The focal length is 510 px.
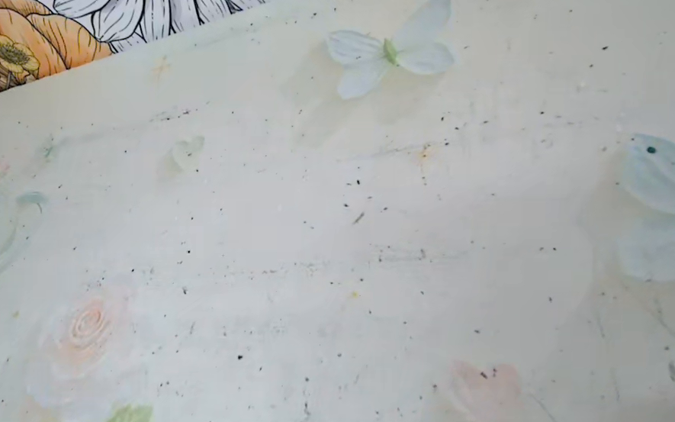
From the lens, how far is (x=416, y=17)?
426 mm

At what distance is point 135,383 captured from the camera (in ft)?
1.09

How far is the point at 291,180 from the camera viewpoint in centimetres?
37.9

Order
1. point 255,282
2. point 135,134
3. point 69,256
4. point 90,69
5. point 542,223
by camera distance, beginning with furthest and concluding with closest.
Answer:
point 90,69 → point 135,134 → point 69,256 → point 255,282 → point 542,223

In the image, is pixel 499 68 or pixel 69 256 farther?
pixel 69 256

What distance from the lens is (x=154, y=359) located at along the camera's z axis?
1.105ft

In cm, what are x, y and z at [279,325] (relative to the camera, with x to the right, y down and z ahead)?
(-3.9, 6.6, 32.0)

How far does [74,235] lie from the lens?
1.414 ft

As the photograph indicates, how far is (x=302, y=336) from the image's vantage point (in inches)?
12.29

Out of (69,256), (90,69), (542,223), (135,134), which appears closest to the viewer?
(542,223)

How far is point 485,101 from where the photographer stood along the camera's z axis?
360 millimetres

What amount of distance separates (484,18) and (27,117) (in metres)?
0.51

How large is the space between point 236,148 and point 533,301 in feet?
0.81

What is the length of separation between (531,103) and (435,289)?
133mm

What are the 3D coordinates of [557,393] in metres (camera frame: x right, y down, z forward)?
(0.099, 0.078, 0.259)

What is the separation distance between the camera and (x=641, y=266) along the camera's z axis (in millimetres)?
277

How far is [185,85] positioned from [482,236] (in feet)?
1.06

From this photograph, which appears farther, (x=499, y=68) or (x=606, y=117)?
(x=499, y=68)

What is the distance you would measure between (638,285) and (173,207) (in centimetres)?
31.0

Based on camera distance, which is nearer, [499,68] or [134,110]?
[499,68]

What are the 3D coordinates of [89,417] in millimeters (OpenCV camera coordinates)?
(-169, 130, 330)

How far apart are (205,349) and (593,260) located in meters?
0.23

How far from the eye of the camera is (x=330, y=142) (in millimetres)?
386
